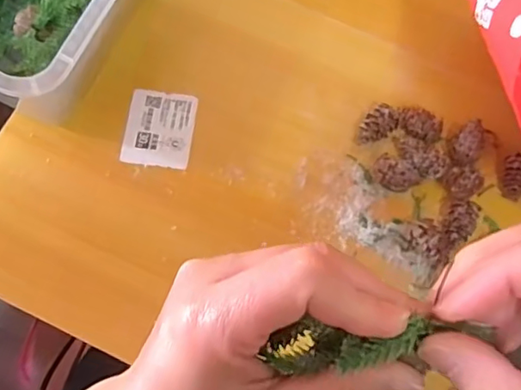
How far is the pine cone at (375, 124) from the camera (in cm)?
40.5
